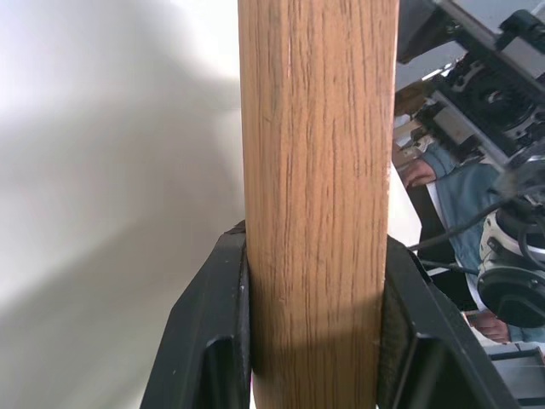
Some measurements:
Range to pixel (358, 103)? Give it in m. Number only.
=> 0.06
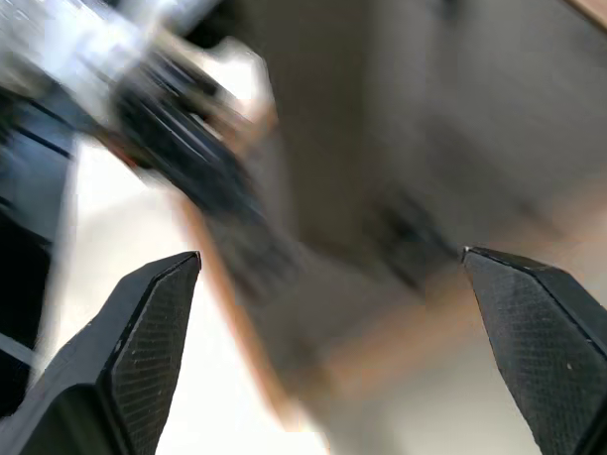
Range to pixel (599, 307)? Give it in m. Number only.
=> 0.07
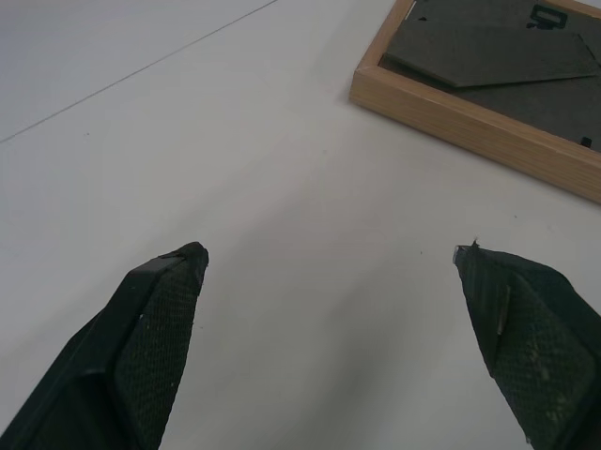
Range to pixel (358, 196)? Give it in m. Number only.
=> 0.18
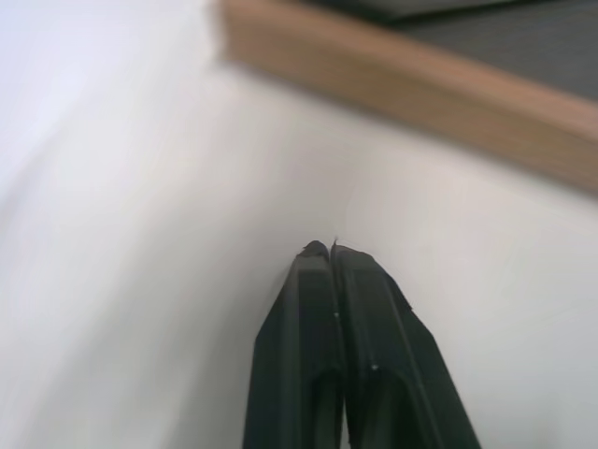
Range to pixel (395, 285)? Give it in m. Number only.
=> 0.07
